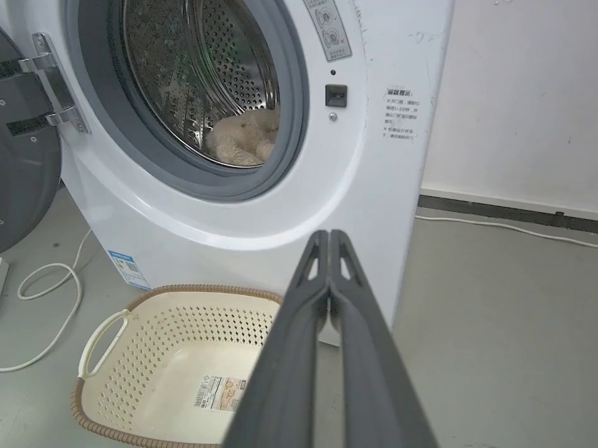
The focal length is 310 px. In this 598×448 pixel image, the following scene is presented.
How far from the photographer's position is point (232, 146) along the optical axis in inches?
21.26

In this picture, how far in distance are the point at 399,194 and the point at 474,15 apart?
56.4cm

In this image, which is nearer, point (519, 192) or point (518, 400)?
point (518, 400)

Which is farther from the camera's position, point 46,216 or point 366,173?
point 46,216

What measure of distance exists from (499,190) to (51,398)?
1125 millimetres

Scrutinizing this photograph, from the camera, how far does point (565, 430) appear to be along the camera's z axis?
17.80 inches

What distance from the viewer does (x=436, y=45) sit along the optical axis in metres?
0.237

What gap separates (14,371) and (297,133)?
761 mm

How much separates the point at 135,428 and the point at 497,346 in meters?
0.670

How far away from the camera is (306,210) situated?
419mm

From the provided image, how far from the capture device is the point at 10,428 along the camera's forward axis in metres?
0.549

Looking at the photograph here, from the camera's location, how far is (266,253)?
478 millimetres

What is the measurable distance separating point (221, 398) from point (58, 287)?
566 millimetres

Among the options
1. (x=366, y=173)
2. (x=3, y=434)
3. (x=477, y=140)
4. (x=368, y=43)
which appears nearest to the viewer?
(x=368, y=43)

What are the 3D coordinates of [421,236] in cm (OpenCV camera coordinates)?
(34.0, 3.5, 83.9)

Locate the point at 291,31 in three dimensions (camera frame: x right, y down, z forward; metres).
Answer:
(-0.008, -0.188, 0.295)

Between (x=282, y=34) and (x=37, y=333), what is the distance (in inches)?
32.45

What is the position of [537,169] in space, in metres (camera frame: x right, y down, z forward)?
(0.610, -0.142, 0.737)

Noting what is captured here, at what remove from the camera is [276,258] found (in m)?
0.478

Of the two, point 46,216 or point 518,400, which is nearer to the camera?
point 518,400

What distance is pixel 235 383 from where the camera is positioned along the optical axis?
567mm

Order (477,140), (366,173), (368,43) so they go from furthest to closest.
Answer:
(477,140), (366,173), (368,43)

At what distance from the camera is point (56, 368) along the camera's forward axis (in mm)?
634
